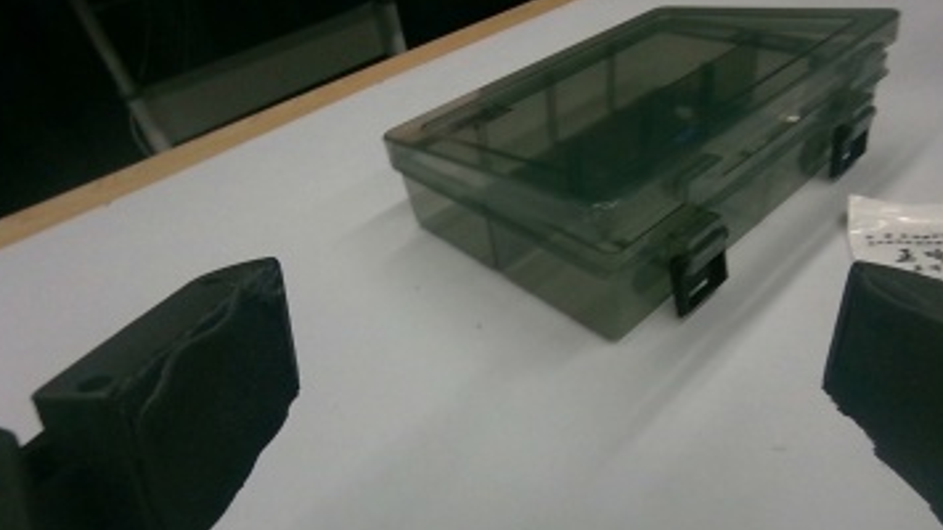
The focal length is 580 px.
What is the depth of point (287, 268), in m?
0.268
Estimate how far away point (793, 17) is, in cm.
27.8
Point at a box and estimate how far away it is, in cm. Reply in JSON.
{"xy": [652, 194], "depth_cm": 17.6}
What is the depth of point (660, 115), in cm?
28.7
